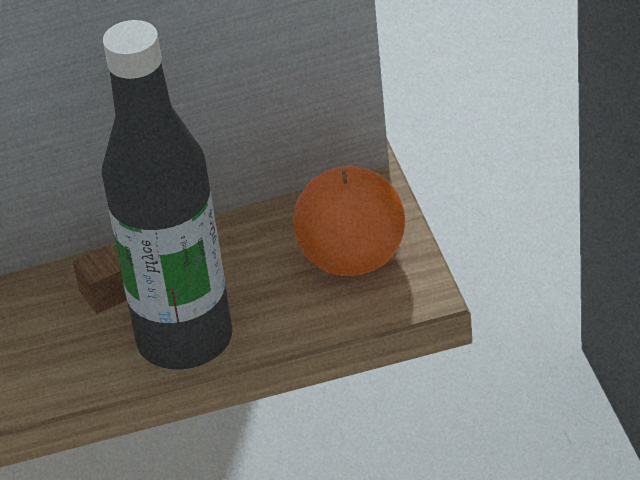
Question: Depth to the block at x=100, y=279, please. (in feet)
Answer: Around 4.6 feet.

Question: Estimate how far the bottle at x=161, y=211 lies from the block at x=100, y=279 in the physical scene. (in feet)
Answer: My estimate is 0.4 feet.

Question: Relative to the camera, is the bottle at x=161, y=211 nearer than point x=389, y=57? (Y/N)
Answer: Y

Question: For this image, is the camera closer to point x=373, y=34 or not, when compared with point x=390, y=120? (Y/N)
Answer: Y

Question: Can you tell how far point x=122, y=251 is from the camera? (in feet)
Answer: About 4.3 feet from the camera.

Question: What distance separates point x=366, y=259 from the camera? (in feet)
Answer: Its depth is about 4.5 feet.

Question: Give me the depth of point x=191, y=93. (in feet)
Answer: About 4.6 feet.

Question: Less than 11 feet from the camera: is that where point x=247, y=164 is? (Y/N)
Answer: Y

